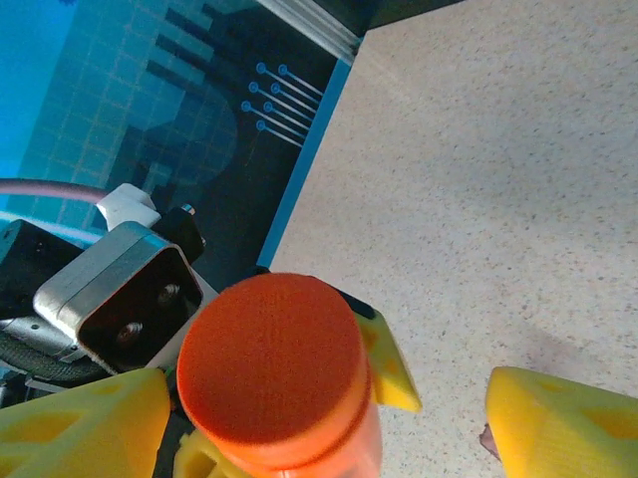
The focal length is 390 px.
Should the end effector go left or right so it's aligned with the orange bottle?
Horizontally, the orange bottle is offset from the gripper to the left.
